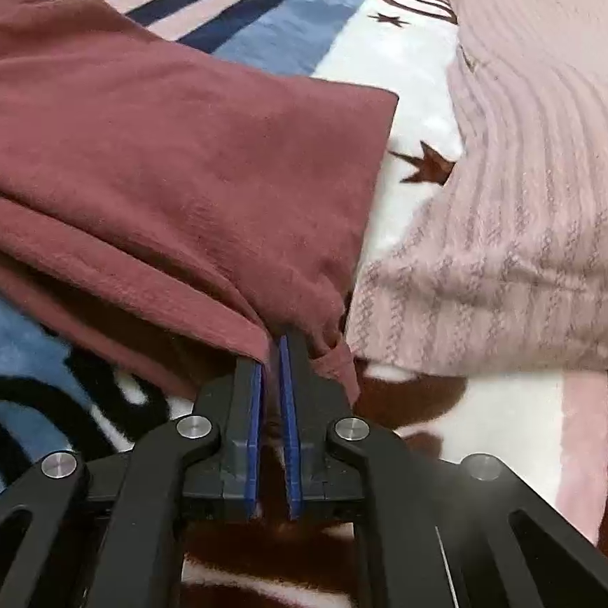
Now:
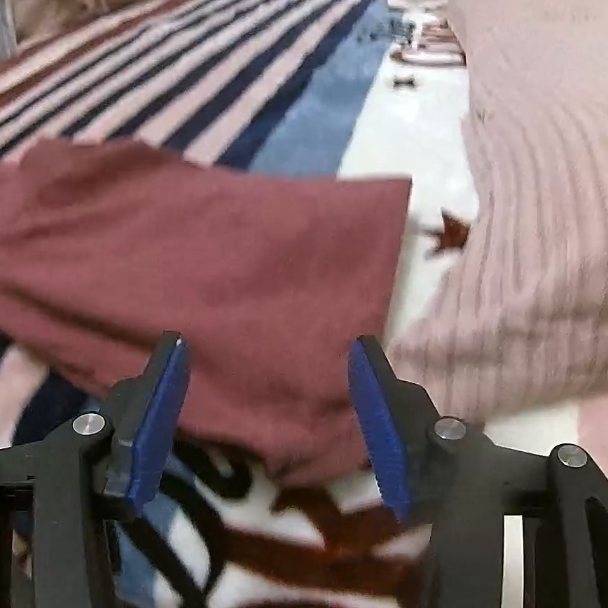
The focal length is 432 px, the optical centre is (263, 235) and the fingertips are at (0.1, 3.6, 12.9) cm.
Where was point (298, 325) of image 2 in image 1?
[263, 222]
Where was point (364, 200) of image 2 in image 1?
[347, 103]
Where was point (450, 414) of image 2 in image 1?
[430, 359]
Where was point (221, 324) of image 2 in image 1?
[168, 205]
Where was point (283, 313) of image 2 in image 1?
[245, 205]
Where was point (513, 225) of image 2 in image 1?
[514, 166]
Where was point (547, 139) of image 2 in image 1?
[556, 93]
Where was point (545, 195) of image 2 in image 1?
[554, 142]
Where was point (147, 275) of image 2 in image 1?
[82, 136]
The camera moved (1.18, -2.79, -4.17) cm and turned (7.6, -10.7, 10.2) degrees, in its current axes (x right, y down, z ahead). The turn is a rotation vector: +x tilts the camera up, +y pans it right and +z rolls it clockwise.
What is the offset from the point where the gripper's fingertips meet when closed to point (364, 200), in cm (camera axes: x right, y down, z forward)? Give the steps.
Match in image 1: (347, 103)
Lens distortion: too large to triangulate
Depth ≈ 24.0 cm
Right of the camera = (x - centre x) * depth / focal length = (364 - 263) * 24.0 / 432 = 5.6 cm
Down from the camera = (y - centre y) * depth / focal length = (200 - 235) * 24.0 / 432 = -1.9 cm
From the fingertips = (right, down, depth) - fingertips = (5.6, -1.9, 24.0) - (0.1, 3.6, 12.9) = (5.5, -5.5, 11.1) cm
Between the fingers? no
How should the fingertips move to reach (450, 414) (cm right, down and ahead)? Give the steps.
Match in image 1: (430, 359)
Lens distortion: noticeable, but triangulation still works here
Without the rotation = (430, 359) rotated by (-7.6, 10.7, -10.2) degrees = (571, 396)
Disparity in x = 571 - 450 = 121 px
Pixels from centre = 571 - 263 = 308 px
Depth = (focal length * move right - pixels from centre * move ahead) / disparity = (432 * 1.18 - 308 * (-4.17)) / 121 = (509.76 - (-1284.36)) / 121 = 1794.12 / 121 = 14.8 cm
Right of the camera ≈ 7.3 cm
Down from the camera ≈ 7.0 cm
From the fingertips = (right, down, depth) - fingertips = (7.3, 7.0, 14.8) - (0.1, 3.6, 12.9) = (7.2, 3.4, 1.9) cm
Between the fingers? no
